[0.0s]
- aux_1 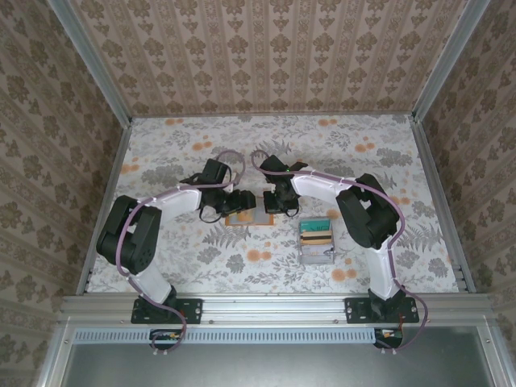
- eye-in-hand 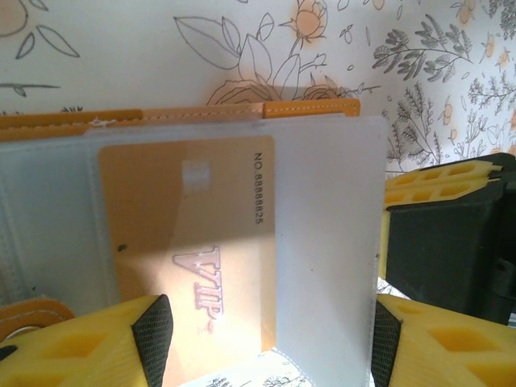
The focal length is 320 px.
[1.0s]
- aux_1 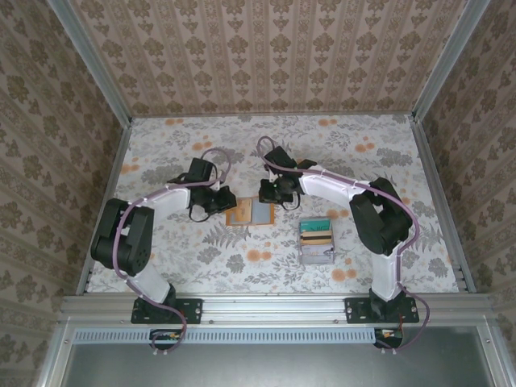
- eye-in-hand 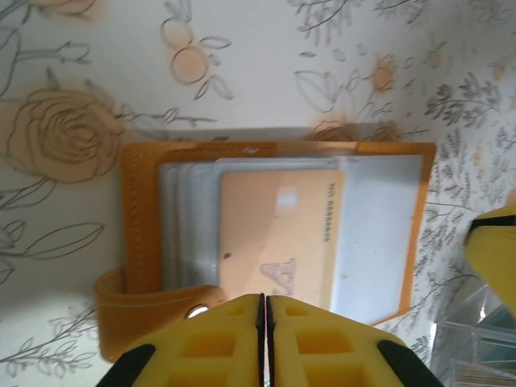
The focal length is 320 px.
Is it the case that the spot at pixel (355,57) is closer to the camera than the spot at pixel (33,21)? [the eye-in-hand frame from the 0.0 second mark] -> no
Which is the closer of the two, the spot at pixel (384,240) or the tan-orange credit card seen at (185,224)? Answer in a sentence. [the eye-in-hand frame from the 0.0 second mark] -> The tan-orange credit card seen at (185,224) is nearer.
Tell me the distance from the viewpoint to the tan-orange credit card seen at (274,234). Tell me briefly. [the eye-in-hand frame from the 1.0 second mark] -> Depth: 12.0 centimeters.
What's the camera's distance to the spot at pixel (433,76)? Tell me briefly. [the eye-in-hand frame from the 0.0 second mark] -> 19.2 centimeters from the camera.
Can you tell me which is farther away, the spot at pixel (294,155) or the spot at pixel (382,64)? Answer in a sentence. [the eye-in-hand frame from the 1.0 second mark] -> It's the spot at pixel (382,64).
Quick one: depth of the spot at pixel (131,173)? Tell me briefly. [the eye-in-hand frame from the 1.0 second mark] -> Close to 9.6 centimeters.
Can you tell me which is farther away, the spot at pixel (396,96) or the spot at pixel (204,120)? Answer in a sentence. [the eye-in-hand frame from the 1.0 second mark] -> The spot at pixel (396,96) is farther.
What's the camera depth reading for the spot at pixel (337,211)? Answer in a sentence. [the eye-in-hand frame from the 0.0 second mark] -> It's 9.4 centimeters away.
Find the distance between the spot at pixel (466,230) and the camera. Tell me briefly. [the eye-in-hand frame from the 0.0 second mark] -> 10.6 centimeters.
